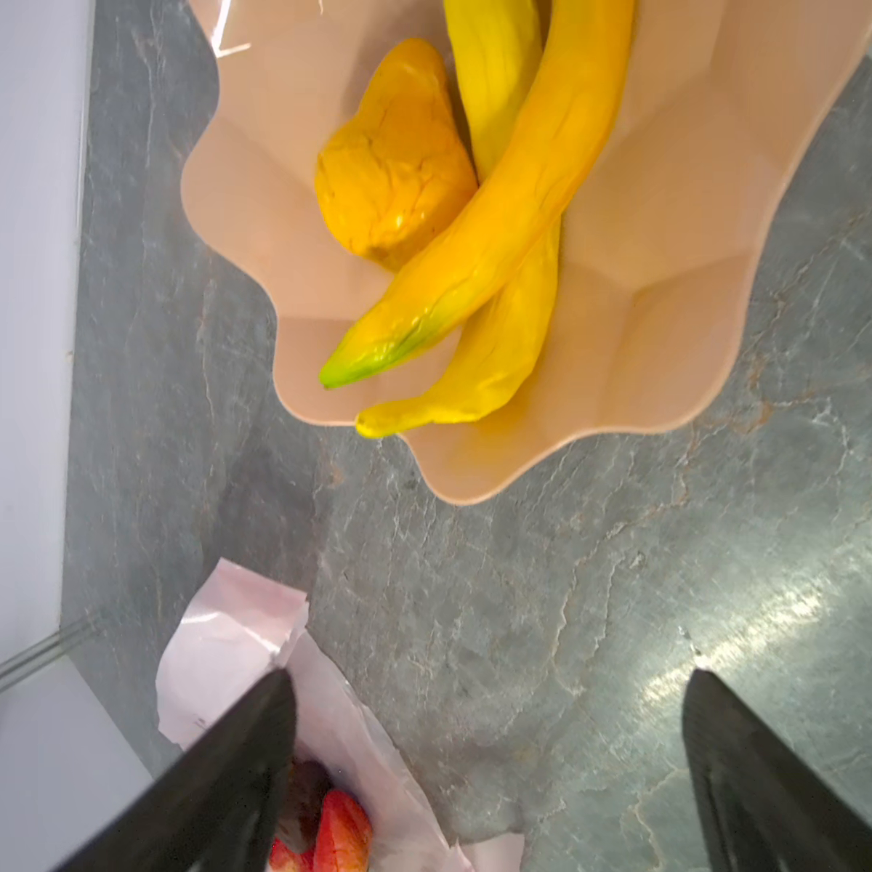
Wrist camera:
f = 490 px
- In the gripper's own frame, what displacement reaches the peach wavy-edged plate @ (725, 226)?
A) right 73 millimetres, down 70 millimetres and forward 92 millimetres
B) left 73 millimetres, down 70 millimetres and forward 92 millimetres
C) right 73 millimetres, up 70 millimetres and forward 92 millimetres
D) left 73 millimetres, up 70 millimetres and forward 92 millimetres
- C
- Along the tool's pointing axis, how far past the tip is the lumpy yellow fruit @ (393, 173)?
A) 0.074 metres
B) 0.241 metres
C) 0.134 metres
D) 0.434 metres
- C
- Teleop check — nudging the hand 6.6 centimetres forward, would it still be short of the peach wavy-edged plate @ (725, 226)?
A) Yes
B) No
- A
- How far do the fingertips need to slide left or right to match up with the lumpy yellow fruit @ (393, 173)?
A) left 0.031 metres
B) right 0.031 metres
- A
